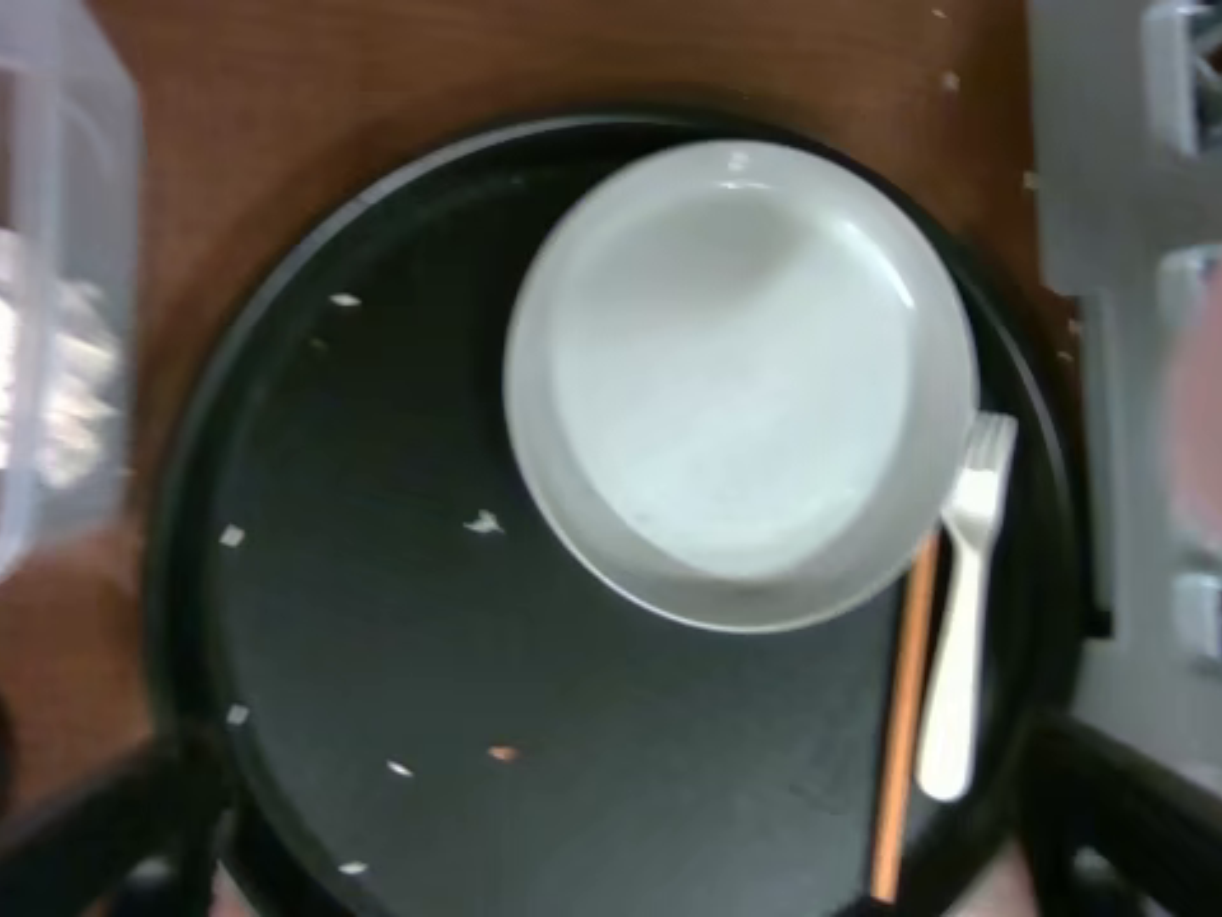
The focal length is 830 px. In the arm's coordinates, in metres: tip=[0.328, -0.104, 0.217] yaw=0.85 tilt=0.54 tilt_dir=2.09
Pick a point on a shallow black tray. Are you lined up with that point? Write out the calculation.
Shallow black tray: at (413, 640)
Going straight down, the gripper lands at: (511, 577)
Offset right in the image ≈ -0.037 m
Offset up in the image ≈ -0.023 m
Image right, in the arm's axes = (cos(yaw), sin(yaw)) = (cos(0.85), sin(0.85)) = (0.660, 0.751)
Image up, in the arm's axes = (-sin(yaw), cos(yaw)) = (-0.751, 0.660)
Move = offset right * image right + offset up * image up = -0.037 * (0.660, 0.751) + (-0.023) * (-0.751, 0.660) = (-0.007, -0.043) m
Goal = tip + move = (0.328, -0.104) + (-0.007, -0.043) = (0.321, -0.147) m
Length of the move = sqrt((-0.007)^2 + (-0.043)^2) = 0.044 m
Lined up (within 0.02 m)? 0.044 >= 0.02, so no
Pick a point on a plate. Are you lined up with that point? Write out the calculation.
Plate: at (742, 373)
Going straight down, the gripper lands at: (511, 577)
Offset right in the image ≈ 0.090 m
Offset up in the image ≈ 0.082 m
Image right, in the arm's axes = (cos(yaw), sin(yaw)) = (cos(0.85), sin(0.85)) = (0.660, 0.751)
Image up, in the arm's axes = (-sin(yaw), cos(yaw)) = (-0.751, 0.660)
Move = offset right * image right + offset up * image up = 0.090 * (0.660, 0.751) + 0.082 * (-0.751, 0.660) = (-0.002, 0.122) m
Goal = tip + move = (0.328, -0.104) + (-0.002, 0.122) = (0.326, 0.018) m
Length of the move = sqrt((-0.002)^2 + 0.122^2) = 0.122 m
Lined up (within 0.02 m)? 0.122 >= 0.02, so no
